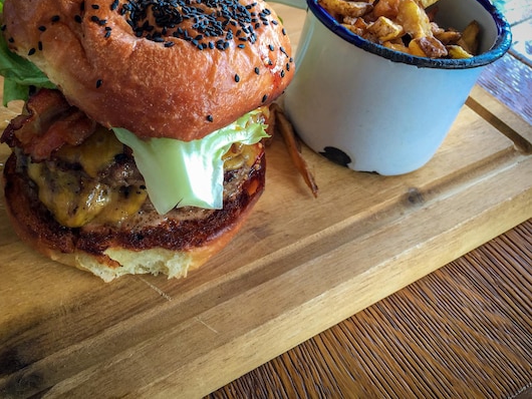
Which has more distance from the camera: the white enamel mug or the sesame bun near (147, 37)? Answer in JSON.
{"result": "white enamel mug"}
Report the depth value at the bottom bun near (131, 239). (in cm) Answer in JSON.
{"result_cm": 31.4}
